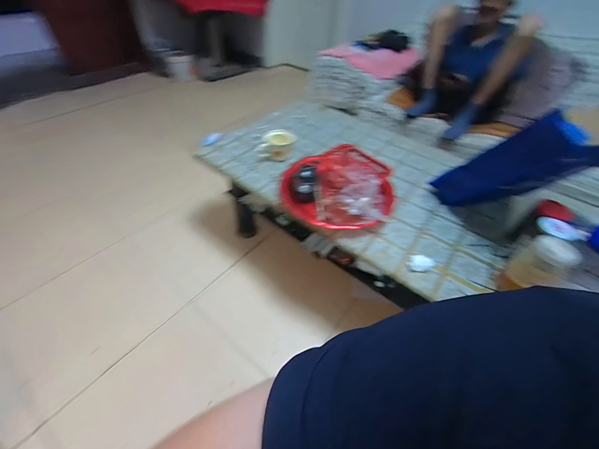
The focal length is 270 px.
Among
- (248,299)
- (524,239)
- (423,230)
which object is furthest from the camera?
(248,299)

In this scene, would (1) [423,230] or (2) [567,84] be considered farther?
(2) [567,84]

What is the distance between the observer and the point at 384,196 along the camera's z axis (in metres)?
0.82

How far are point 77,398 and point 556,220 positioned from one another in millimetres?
1481

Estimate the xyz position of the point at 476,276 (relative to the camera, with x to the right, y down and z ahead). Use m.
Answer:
(0.459, 0.136, 0.694)

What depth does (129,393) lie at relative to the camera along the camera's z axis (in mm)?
917

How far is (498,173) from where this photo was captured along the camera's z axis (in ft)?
2.33

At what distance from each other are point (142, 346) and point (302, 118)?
3.814 ft

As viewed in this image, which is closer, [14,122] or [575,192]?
[575,192]

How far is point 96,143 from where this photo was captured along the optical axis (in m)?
2.00

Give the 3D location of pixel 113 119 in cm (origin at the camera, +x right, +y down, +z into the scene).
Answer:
(-140.7, -79.2, 201.5)

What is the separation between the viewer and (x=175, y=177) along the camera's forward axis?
219.8cm

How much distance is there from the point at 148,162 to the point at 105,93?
62.0 cm

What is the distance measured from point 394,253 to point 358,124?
76.6 cm

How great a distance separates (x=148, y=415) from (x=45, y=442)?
27.1 centimetres

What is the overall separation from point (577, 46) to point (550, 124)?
1560 millimetres

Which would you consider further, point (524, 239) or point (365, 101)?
point (365, 101)

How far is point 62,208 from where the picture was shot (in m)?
1.92

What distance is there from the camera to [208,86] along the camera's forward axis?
2.20 m

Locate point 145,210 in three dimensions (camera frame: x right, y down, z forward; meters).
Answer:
(-1.235, -0.112, 2.138)

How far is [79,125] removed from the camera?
77.12 inches

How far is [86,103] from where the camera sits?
6.610 feet

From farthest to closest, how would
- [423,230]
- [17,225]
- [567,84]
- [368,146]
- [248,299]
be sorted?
[17,225] > [567,84] > [368,146] > [248,299] > [423,230]
